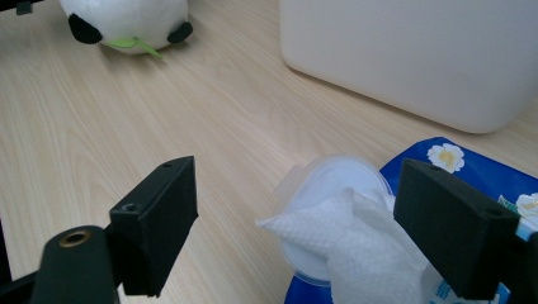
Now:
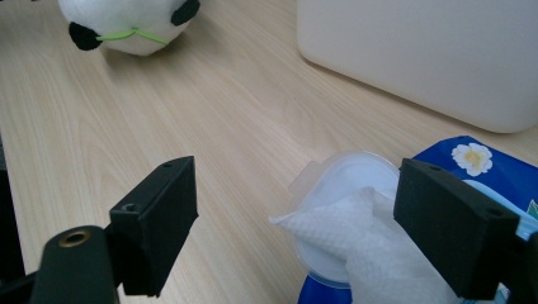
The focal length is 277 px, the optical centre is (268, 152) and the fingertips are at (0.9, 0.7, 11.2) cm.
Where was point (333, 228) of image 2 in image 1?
[316, 228]
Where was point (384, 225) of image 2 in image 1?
[364, 224]
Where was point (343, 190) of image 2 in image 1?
[325, 192]
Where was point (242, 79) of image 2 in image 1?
[229, 88]
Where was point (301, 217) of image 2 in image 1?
[286, 219]
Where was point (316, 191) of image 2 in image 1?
[300, 194]
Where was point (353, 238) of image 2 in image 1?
[335, 237]
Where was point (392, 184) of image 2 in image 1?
[372, 185]
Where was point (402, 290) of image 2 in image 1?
[380, 283]
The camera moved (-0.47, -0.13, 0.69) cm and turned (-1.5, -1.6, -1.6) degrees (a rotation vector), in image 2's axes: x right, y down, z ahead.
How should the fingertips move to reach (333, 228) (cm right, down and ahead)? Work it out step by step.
Match in image 1: (316, 228)
Lens distortion: small
Corrected for the turn = (316, 228) rotated by (1.5, 1.6, 1.6) degrees = (322, 222)
Disparity in x = 322 - 333 = -11 px
Pixels from centre = 322 - 268 = 54 px
Depth = (focal length * move right - pixels from centre * move ahead) / disparity = (277 * (-0.47) - 54 * 0.69) / (-11) = (-130.19 - 37.26) / (-11) = -167.45 / (-11) = 15.2 cm
Right of the camera = (x - centre x) * depth / focal length = (333 - 268) * 15.2 / 277 = 3.6 cm
Down from the camera = (y - centre y) * depth / focal length = (228 - 152) * 15.2 / 277 = 4.2 cm
From the fingertips = (right, down, depth) - fingertips = (3.6, 4.2, 15.2) - (0.9, 0.7, 11.2) = (2.7, 3.5, 4.0) cm
If I closed now, would that point be between the fingertips? no
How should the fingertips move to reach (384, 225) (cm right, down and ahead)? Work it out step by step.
Match in image 1: (364, 224)
Lens distortion: small
Corrected for the turn = (364, 224) rotated by (1.5, 1.6, 1.6) degrees = (370, 220)
Disparity in x = 370 - 384 = -14 px
Pixels from centre = 370 - 268 = 102 px
Depth = (focal length * move right - pixels from centre * move ahead) / disparity = (277 * (-0.47) - 102 * 0.69) / (-14) = (-130.19 - 70.38) / (-14) = -200.57 / (-14) = 14.3 cm
Right of the camera = (x - centre x) * depth / focal length = (384 - 268) * 14.3 / 277 = 6.0 cm
Down from the camera = (y - centre y) * depth / focal length = (225 - 152) * 14.3 / 277 = 3.8 cm
From the fingertips = (right, down, depth) - fingertips = (6.0, 3.8, 14.3) - (0.9, 0.7, 11.2) = (5.1, 3.1, 3.1) cm
If I closed now, would that point be between the fingertips? no
